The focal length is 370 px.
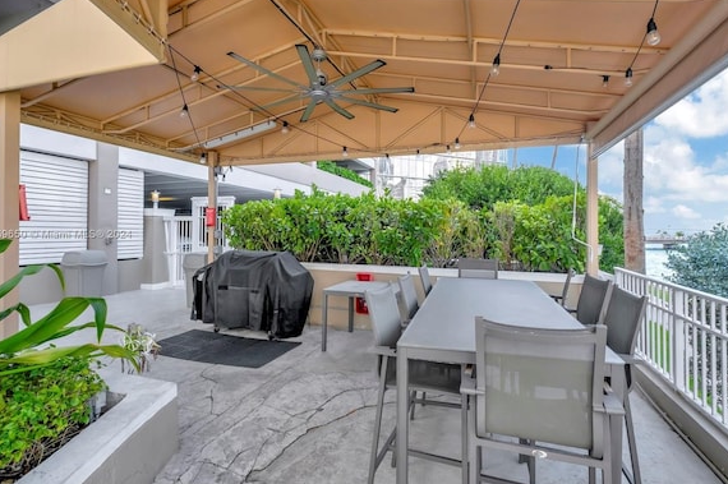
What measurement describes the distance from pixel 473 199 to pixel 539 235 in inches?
342

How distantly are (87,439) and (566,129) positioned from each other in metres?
5.86

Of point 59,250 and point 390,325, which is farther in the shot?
point 59,250

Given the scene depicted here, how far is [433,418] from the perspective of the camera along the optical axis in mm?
2837

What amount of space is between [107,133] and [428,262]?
509 cm

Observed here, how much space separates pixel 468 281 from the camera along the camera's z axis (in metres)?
3.80

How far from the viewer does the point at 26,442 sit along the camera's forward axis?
1.55 m

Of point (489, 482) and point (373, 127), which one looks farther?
point (373, 127)

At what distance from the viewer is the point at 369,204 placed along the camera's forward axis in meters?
5.57

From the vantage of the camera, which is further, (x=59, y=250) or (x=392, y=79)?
(x=59, y=250)

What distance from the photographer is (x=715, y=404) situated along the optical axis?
7.69 ft

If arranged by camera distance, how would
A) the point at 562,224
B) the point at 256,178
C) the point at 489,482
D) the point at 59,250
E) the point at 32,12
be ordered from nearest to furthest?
the point at 489,482
the point at 562,224
the point at 32,12
the point at 59,250
the point at 256,178

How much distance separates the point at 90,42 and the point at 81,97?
2.01 m

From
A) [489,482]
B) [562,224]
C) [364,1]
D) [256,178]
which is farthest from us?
[256,178]

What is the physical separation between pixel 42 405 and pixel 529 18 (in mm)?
4235

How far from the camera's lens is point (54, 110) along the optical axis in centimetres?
494

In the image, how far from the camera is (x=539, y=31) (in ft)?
11.2

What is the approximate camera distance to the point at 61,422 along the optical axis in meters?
1.71

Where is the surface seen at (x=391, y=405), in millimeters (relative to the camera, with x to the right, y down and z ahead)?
(230, 1324, 3049)

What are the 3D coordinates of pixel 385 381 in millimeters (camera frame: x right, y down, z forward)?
(124, 781, 2112)

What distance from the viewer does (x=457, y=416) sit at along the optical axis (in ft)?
9.29

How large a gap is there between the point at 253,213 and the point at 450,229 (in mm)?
3144

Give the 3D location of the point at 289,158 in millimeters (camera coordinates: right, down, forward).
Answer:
(-1392, -1571, 7069)
